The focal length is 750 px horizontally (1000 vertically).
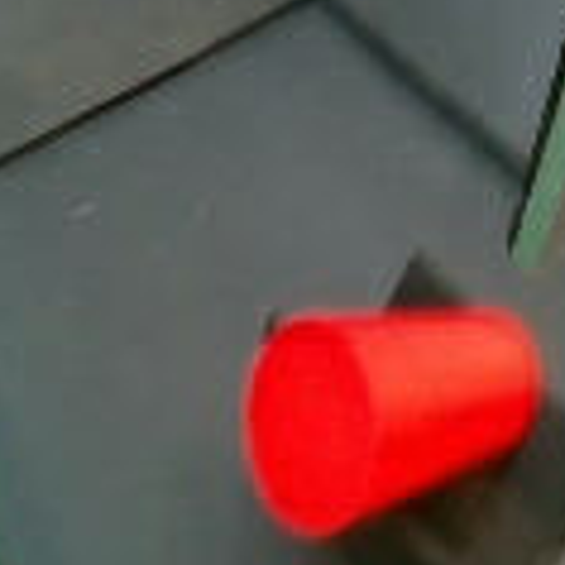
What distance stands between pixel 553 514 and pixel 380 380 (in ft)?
0.504

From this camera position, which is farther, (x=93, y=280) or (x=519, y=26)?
(x=519, y=26)

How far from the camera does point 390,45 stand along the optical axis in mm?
521

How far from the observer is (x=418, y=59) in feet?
1.666

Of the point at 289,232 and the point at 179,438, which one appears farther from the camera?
the point at 289,232

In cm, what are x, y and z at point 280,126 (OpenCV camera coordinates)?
(-0.1, -7.6, 48.4)

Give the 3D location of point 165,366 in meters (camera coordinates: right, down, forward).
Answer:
(-0.058, 0.031, 0.384)

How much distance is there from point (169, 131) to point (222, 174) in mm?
45

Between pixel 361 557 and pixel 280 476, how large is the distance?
93 millimetres

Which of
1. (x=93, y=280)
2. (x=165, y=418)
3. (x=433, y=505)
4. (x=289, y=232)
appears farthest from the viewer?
(x=289, y=232)

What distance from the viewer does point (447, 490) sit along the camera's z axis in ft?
1.145

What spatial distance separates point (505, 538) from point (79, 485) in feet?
0.629

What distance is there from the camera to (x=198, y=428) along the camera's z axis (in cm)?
36.7

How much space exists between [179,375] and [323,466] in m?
0.162

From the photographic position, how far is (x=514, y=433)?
12.83 inches

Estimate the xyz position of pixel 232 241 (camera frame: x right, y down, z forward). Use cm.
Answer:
(-2.8, -1.8, 43.1)

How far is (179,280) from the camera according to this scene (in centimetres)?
41.3

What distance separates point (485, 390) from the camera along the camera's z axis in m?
0.291

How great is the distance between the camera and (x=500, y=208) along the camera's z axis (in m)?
0.458

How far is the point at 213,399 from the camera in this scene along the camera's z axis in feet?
1.232

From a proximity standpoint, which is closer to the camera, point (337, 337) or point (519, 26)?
point (337, 337)

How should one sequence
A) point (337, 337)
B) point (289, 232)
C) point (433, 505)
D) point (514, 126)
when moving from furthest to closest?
point (514, 126) > point (289, 232) > point (433, 505) > point (337, 337)

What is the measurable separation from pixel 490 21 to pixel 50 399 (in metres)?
0.324
